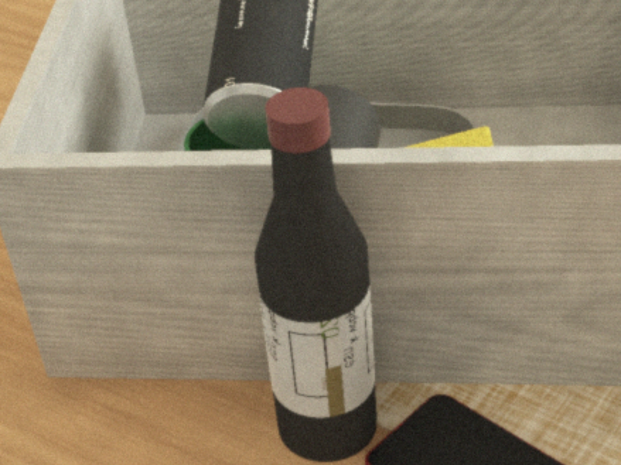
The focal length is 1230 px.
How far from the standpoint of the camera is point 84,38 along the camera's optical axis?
0.83 metres

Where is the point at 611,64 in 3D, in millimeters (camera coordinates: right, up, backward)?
(224, 125, -934)

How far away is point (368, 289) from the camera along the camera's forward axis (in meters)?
0.66

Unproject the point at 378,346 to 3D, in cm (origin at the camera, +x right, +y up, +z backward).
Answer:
(4.1, -6.9, -74.0)

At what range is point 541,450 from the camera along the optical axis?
0.71 meters

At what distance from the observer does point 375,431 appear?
729 millimetres

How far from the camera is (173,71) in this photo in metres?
0.97

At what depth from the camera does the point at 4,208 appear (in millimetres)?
691

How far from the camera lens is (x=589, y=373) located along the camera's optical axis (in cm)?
74.0

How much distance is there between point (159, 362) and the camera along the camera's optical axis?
76.5cm

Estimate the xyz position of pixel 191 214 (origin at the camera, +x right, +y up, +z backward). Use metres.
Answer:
(-0.066, 0.010, -0.683)

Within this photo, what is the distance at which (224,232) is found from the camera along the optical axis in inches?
27.16
